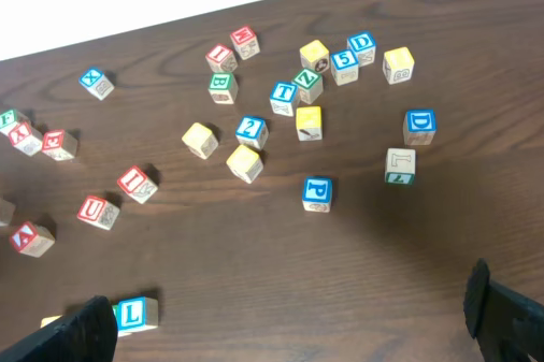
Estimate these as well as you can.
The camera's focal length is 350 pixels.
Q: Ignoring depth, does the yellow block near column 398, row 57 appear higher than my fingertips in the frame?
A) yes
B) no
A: A
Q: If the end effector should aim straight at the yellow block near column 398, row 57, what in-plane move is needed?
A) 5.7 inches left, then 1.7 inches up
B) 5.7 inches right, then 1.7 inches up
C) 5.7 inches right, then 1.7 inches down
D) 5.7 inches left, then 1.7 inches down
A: B
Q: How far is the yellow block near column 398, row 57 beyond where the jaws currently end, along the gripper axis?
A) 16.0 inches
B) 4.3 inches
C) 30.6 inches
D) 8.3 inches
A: A
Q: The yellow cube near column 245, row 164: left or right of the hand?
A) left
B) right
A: A
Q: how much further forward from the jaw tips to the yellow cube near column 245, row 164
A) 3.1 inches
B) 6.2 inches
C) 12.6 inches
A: C
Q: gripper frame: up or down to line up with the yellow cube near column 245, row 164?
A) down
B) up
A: A
